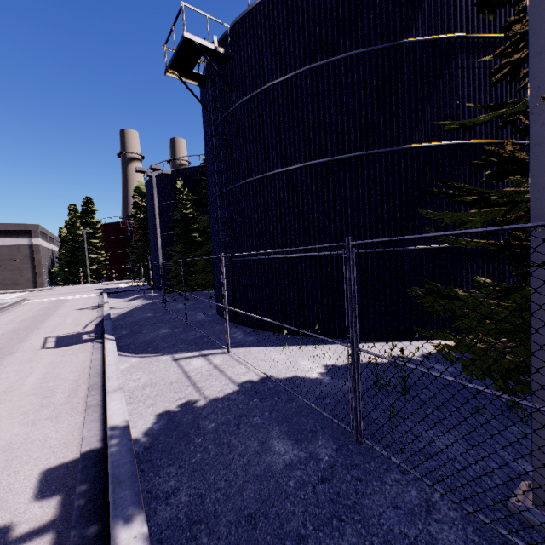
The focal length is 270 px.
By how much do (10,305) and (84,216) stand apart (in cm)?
3291

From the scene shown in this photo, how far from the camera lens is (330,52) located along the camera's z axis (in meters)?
8.79

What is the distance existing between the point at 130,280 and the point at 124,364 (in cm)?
4948

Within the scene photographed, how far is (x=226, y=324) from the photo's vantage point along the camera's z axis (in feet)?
28.3

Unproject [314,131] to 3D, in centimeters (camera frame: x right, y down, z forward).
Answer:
(142, -474, 916)

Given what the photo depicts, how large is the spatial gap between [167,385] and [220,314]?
23.1ft

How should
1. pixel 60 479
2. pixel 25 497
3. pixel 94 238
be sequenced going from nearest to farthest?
pixel 25 497 → pixel 60 479 → pixel 94 238

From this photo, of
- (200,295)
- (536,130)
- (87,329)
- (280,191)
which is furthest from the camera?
(200,295)

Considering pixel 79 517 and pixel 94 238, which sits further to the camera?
pixel 94 238

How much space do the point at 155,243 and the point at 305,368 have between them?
27.1m

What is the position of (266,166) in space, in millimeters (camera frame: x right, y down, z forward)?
(-208, -3982, 10234)

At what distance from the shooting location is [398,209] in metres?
8.56

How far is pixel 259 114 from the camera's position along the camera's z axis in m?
10.3

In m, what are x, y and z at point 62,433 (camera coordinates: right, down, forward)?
(-3.94, 3.03, 5.11)

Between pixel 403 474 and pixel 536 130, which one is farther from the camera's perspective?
pixel 403 474

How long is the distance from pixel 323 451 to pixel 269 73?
11.4m

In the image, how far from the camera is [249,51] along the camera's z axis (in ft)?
33.9

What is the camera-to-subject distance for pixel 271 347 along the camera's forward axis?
8.90 meters

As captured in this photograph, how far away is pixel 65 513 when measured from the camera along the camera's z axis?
3430 mm

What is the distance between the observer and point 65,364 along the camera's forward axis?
8828 millimetres

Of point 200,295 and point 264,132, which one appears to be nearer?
point 264,132

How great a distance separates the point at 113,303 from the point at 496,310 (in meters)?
27.1

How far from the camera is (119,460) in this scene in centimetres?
391
